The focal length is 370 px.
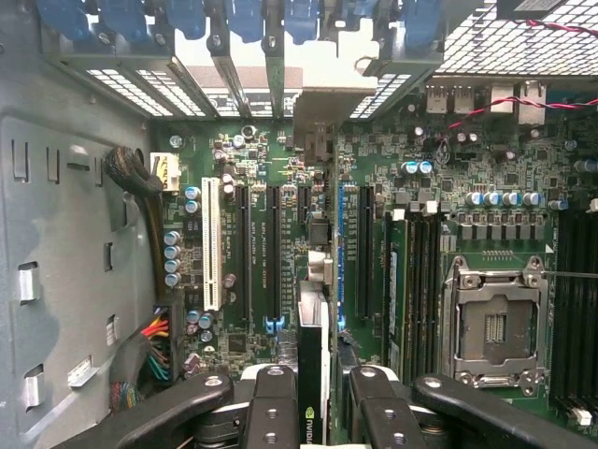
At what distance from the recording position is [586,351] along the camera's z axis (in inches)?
10.35

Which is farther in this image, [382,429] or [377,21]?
[377,21]

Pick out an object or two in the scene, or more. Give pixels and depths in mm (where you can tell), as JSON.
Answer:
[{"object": "gpu", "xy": [312, 318]}, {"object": "motherboard", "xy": [251, 187], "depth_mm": 247}]

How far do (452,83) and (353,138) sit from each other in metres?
0.068

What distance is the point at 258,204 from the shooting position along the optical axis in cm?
24.8

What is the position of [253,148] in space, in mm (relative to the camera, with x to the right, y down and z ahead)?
(-30, -54, 245)

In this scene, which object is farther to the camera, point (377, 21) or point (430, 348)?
point (430, 348)

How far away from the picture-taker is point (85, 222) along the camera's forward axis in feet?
0.546

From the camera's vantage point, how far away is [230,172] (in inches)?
9.63

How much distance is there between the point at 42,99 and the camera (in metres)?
0.136

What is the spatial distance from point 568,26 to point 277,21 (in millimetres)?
110

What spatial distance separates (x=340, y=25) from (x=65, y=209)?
132 millimetres

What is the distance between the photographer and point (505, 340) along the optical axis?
0.259 meters

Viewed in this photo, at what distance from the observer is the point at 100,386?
177 mm

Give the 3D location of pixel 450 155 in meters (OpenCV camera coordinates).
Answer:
(0.102, -0.049, 0.244)

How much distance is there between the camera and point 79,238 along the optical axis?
0.532 feet

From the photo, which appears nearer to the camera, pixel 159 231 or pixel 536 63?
pixel 536 63

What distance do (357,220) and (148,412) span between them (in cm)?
18.8
